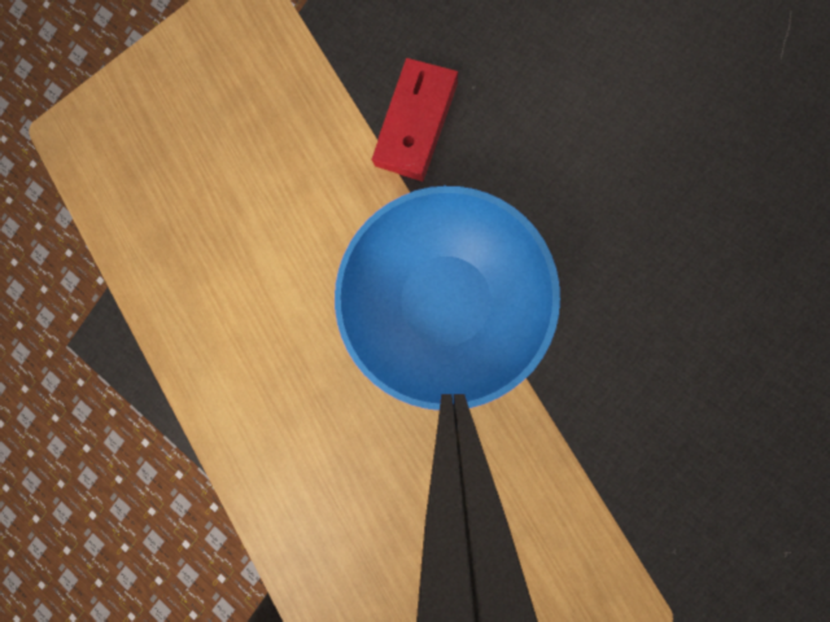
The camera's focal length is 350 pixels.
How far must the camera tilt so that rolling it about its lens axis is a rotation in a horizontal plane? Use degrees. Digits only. 7
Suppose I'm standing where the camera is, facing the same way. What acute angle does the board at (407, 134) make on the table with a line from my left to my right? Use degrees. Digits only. 70
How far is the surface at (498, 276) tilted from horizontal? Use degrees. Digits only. 32
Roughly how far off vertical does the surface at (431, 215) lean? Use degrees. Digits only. 38
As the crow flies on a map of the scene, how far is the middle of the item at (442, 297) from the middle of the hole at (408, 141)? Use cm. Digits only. 11.4
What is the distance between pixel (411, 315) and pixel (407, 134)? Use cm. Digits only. 12.7
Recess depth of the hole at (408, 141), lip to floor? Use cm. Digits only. 1.1
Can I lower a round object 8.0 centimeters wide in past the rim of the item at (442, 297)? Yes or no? yes
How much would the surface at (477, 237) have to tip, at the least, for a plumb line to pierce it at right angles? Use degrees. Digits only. 38
